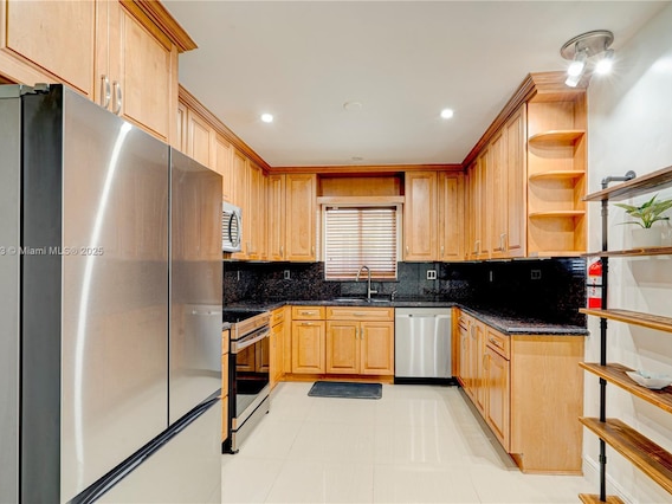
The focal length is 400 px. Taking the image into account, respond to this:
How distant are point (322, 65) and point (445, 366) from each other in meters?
3.28

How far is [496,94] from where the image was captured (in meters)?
2.63

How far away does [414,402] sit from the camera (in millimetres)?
3732

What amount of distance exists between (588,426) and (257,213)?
3300 mm

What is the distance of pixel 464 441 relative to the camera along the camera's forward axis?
9.56 feet

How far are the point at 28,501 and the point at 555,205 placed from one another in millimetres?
2884

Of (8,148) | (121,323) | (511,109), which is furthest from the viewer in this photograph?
(511,109)

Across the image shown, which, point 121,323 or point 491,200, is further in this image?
point 491,200

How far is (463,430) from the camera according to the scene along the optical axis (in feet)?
10.2

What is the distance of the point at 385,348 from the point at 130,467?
3392mm

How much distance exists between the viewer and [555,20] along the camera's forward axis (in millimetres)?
1849

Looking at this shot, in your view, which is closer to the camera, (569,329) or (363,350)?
(569,329)

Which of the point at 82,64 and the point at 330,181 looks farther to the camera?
the point at 330,181

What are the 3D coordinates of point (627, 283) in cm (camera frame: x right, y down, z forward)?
(152, 16, 208)

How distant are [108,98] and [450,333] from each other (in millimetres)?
3778

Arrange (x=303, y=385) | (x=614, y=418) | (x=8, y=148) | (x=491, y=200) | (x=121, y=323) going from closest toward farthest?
(x=8, y=148) < (x=121, y=323) < (x=614, y=418) < (x=491, y=200) < (x=303, y=385)

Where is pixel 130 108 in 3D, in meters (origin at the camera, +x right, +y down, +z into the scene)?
(-0.82, -0.58, 1.57)

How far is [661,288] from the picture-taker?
1826mm

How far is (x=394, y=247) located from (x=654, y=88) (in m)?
3.17

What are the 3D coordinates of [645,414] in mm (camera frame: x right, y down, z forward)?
(1487, 782, 1926)

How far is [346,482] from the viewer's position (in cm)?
239

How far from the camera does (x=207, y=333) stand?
166cm

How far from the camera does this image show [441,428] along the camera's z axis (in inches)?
123
